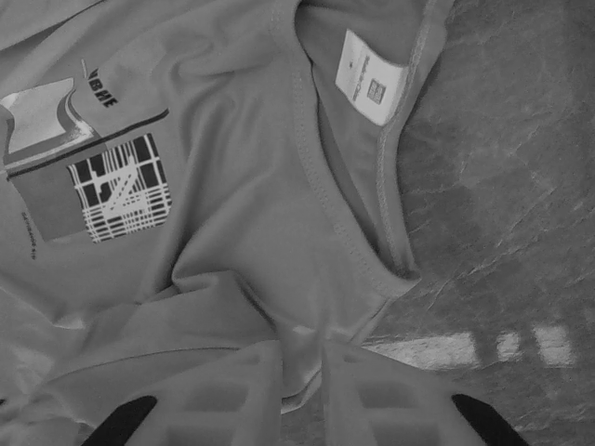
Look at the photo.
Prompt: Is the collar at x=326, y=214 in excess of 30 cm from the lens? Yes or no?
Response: no

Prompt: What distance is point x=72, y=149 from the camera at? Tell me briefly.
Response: Close to 24.1 cm.

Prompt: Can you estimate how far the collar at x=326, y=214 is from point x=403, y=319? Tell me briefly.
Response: About 6.9 cm, straight-line.

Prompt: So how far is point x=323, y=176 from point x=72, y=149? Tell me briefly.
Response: Around 17.4 cm, point to point.

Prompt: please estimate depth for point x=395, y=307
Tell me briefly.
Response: Looks like 19.3 cm.

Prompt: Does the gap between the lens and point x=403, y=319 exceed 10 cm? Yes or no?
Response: yes

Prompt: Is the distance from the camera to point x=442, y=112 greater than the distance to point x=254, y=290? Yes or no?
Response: no

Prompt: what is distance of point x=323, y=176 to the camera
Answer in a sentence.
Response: The camera is 19.1 cm from point x=323, y=176.

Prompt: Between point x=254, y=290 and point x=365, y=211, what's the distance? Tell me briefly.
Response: Somewhere around 8.2 cm.

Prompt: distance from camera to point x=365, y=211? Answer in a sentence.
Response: It's roughly 18.7 cm from the lens.

